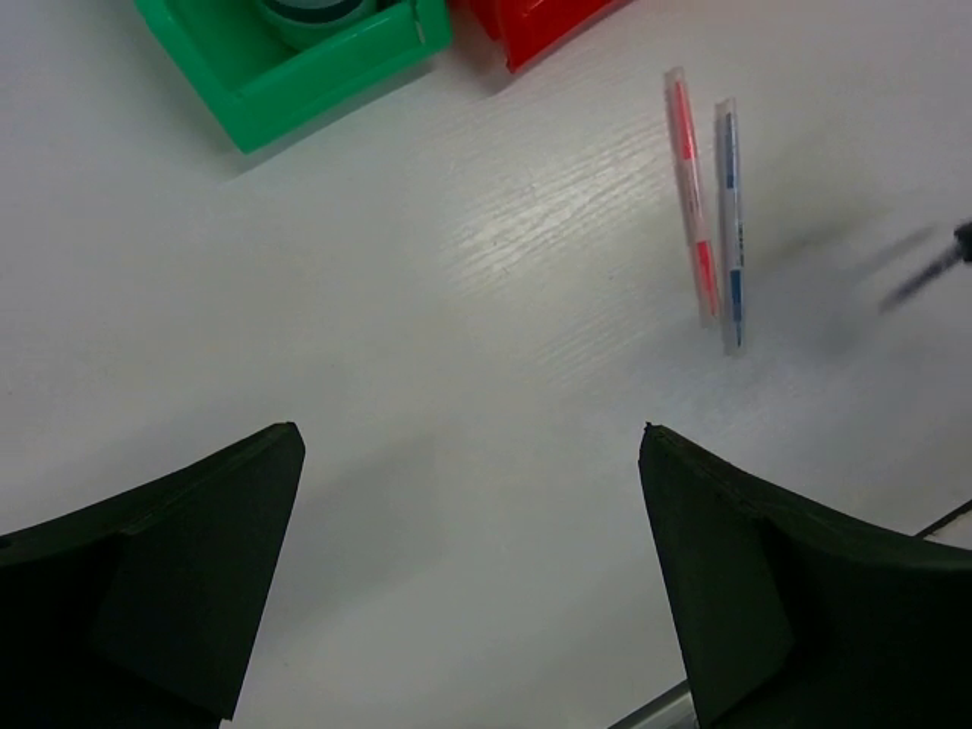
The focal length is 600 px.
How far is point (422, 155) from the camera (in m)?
0.327
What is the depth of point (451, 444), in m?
0.342
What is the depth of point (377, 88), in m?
0.321
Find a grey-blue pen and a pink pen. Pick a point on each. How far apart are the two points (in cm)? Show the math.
Grey-blue pen: at (731, 228), depth ~ 35.9 cm
Pink pen: at (691, 213), depth ~ 35.4 cm
Difference in the image plane ~ 2.7 cm
Depth difference = 35.9 - 35.4 = 0.5 cm
Total distance = sqrt(difference in the image plane**2 + depth difference**2) = sqrt(2.7**2 + 0.5**2) = 2.7 cm
